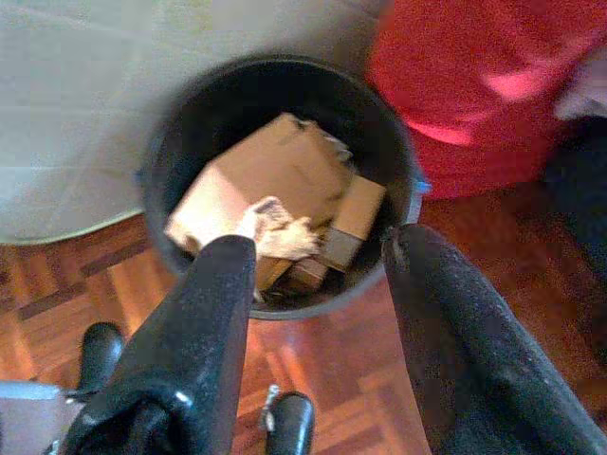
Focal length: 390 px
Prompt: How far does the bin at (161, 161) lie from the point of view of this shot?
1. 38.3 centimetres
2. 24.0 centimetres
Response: 1

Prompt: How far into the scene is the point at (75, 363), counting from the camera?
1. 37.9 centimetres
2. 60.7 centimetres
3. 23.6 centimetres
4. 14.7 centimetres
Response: 2

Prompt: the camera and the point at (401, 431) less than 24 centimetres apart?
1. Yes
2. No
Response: 2

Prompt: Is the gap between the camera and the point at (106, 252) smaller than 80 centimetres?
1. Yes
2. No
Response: 1

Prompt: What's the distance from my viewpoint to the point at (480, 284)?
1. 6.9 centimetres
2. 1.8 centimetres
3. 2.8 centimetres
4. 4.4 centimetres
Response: 1

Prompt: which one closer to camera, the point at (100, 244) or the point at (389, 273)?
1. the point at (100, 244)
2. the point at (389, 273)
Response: 2

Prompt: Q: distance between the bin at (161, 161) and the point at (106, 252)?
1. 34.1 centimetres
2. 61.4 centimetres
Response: 1

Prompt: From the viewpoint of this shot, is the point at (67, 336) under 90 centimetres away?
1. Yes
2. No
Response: 1

